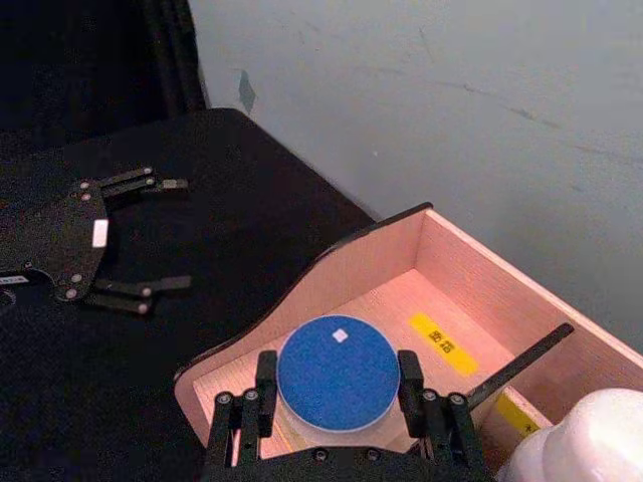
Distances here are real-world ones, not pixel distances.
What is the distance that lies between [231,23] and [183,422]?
58.1cm

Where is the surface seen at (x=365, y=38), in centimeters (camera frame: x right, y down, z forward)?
(4.5, -19.5, 37.8)

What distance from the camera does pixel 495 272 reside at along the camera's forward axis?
0.23 m

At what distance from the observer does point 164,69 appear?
30.73 inches

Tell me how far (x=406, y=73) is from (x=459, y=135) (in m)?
0.08

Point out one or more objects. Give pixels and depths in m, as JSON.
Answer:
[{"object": "jar", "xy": [339, 375], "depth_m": 0.152}]

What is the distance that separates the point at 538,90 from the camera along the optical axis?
259 millimetres

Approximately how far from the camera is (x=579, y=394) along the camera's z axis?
206 millimetres

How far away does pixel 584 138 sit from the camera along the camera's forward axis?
246mm

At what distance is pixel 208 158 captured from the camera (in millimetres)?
599

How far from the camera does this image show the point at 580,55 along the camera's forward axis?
0.23 metres

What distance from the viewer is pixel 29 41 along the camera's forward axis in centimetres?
66.0

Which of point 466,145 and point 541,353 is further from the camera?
point 466,145

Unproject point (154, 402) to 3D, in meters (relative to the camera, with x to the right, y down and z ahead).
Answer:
(-0.129, 0.126, 0.308)

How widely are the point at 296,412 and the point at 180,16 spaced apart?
2.647 ft

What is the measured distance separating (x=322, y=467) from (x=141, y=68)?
87.1cm

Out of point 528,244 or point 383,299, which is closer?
point 383,299

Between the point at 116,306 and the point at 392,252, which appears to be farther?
the point at 392,252
